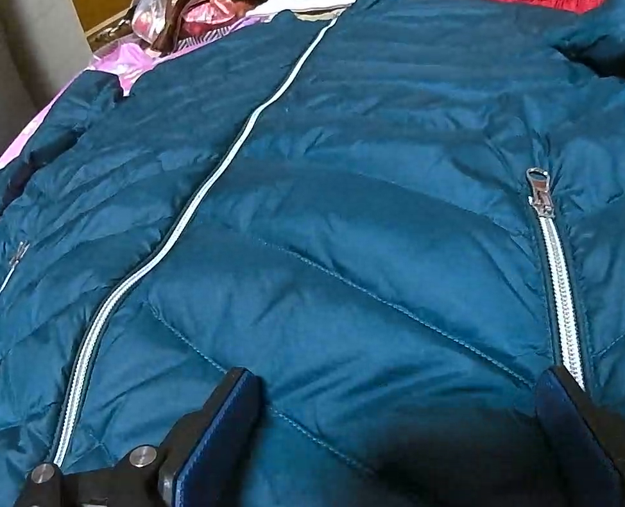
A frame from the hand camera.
Which is the more distant of the surface at <101, 250> and the surface at <559, 204>?
Answer: the surface at <101, 250>
If you measured from the camera, would the surface at <511, 89> or the surface at <289, 30> be closer?
Answer: the surface at <511, 89>
What's the additional depth of the surface at <566, 197> compared with the surface at <235, 428>?
Answer: around 4.9 centimeters
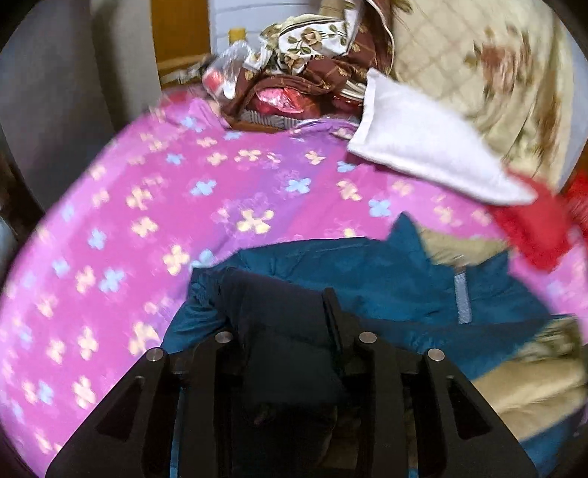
Which is the more distant of the surface at <423, 115> and the surface at <415, 65>?
Answer: the surface at <415, 65>
If you measured from the camera, would the surface at <180, 88> or the surface at <217, 211> be closer?
Answer: the surface at <217, 211>
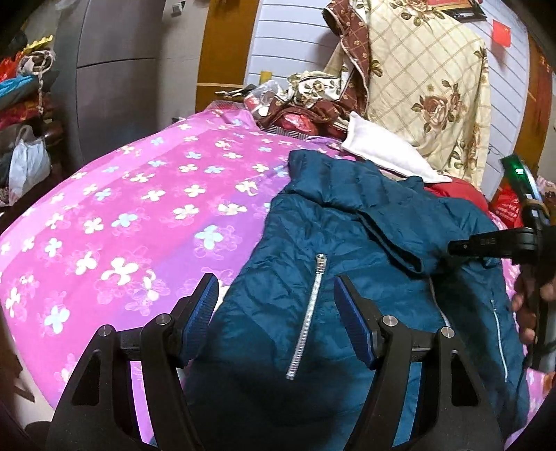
Which is the more distant of the surface at <341, 328> and the surface at <433, 113>?
Answer: the surface at <433, 113>
If you measured from the camera, would the surface at <287, 145> or the surface at <343, 326> be closer?
Answer: the surface at <343, 326>
